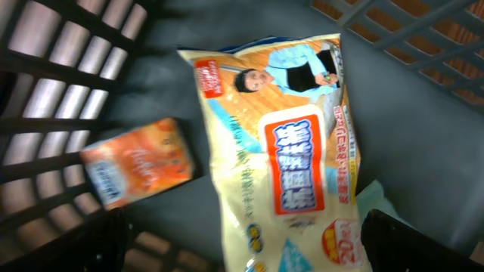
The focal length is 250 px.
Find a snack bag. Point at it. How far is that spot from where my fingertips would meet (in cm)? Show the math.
Where the fingertips would meet: at (241, 223), depth: about 9.5 cm
Snack bag: at (284, 159), depth: about 18.7 cm
Forward = object depth - fingertip depth = 18.7 - 9.5 = 9.2 cm
Right of the fingertips: about 3.2 cm
Down from the fingertips: about -1.6 cm
Total distance = sqrt(forward^2 + right^2 + down^2) = sqrt(9.2^2 + 3.2^2 + (-1.6)^2) = 9.9 cm
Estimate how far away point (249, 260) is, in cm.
19.1
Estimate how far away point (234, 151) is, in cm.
18.3
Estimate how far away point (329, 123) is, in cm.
18.6
